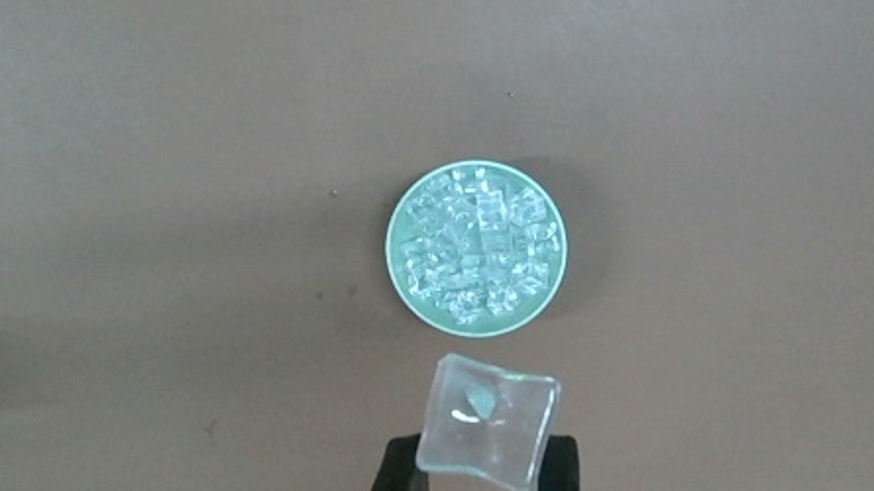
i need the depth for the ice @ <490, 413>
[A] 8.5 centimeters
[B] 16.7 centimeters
B
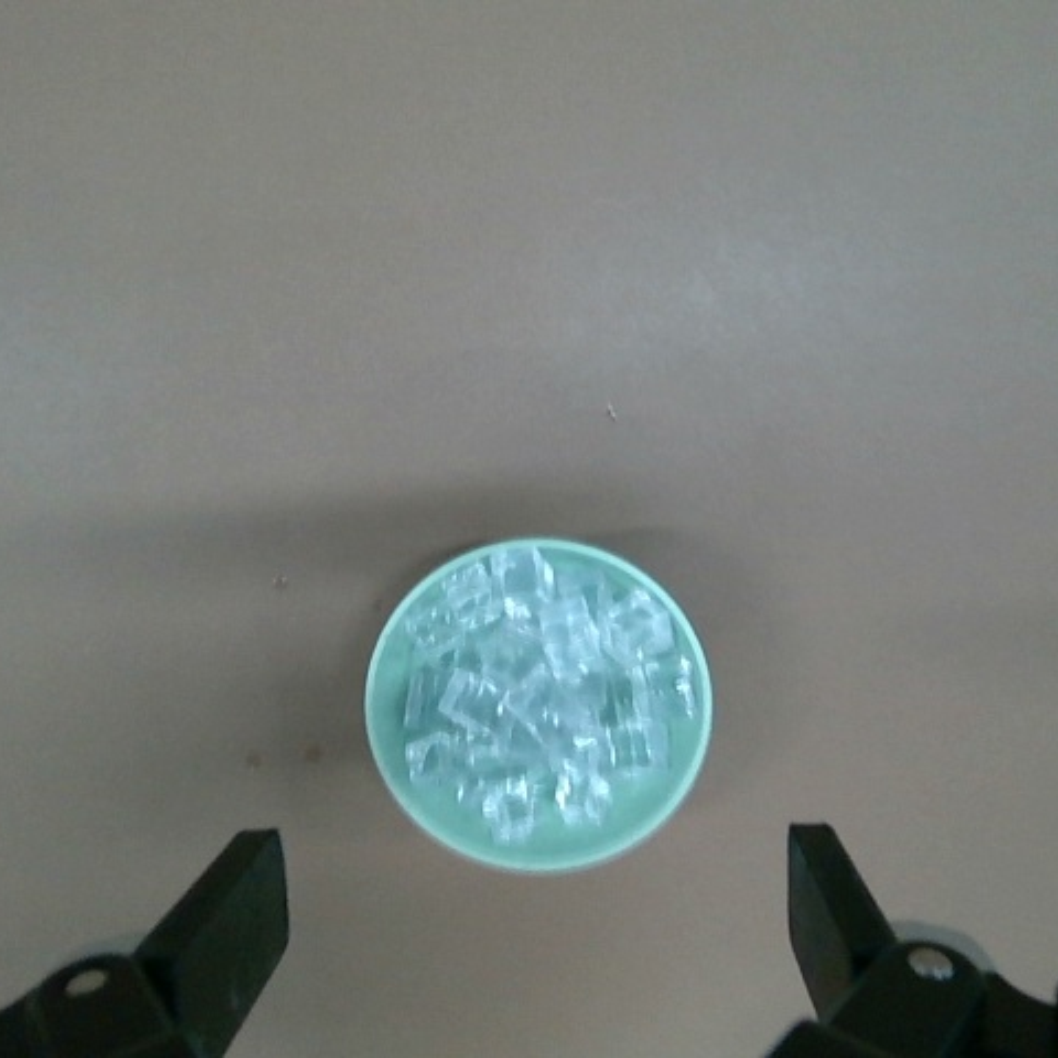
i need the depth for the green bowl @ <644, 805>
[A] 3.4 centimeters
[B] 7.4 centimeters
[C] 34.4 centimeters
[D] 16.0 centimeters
C
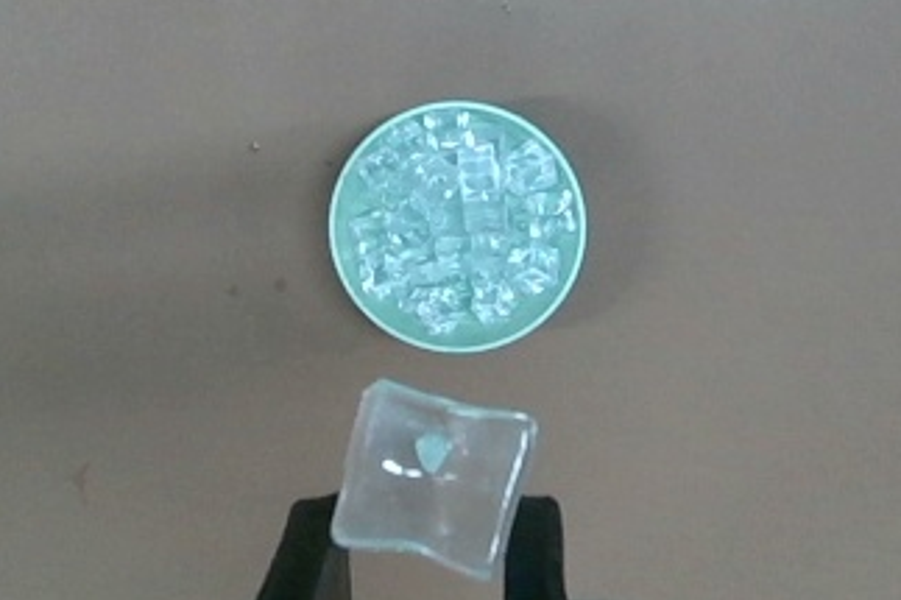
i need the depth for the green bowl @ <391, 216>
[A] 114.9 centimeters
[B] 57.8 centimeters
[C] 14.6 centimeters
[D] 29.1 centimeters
B
